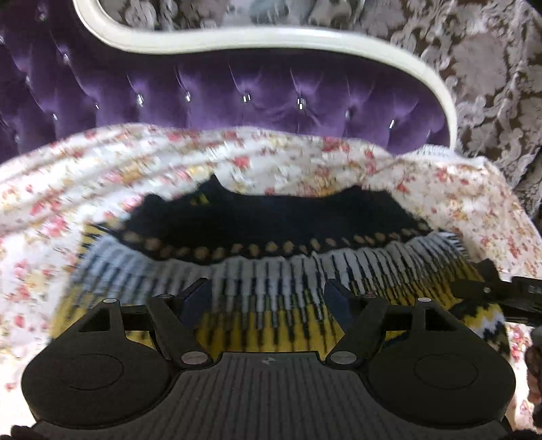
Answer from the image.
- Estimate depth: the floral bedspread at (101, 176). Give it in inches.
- 10.2 inches
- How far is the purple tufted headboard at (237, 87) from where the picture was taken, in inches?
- 14.1 inches
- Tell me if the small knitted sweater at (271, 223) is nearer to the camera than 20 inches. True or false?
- true
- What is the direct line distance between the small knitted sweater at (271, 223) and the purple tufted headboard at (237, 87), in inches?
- 10.2 inches
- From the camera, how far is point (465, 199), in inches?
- 13.5 inches
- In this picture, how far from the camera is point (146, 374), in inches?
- 2.0 inches
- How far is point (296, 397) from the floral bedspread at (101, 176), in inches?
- 12.4 inches
